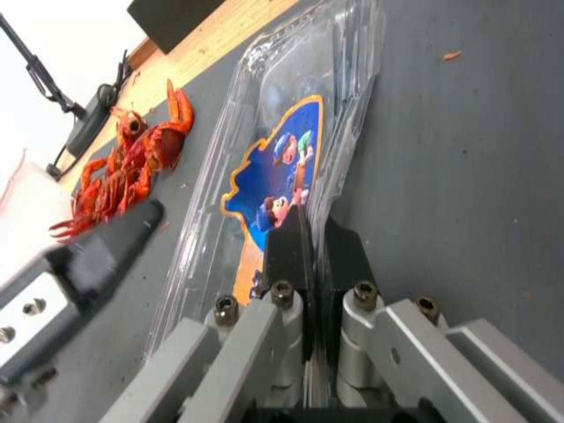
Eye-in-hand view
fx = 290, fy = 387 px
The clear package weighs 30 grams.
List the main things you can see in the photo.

A clear package with a colourful cartoon picture, red crayfish, gripper jaws, a dark work surface and some black equipment in the background are in view.

Which has the lower depth value, the spot at (x=197, y=349) or the point seen at (x=282, y=147)?

the spot at (x=197, y=349)

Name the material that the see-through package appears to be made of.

Clear plastic

i need the depth for the spot at (x=387, y=118)
In cm, please. Roughly is fine.

15 cm

Which is closer to the camera if you compare the spot at (x=304, y=83) and the spot at (x=359, y=244)?

the spot at (x=359, y=244)

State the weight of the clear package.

The clear package weighs 30 grams.

Quick sanity check: the spot at (x=87, y=111) more than 30 cm out from the camera? Answer yes or no.

yes

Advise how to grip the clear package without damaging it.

Grip it gently by its edge, because the thin clear walls could bend or crack if squeezed hard.

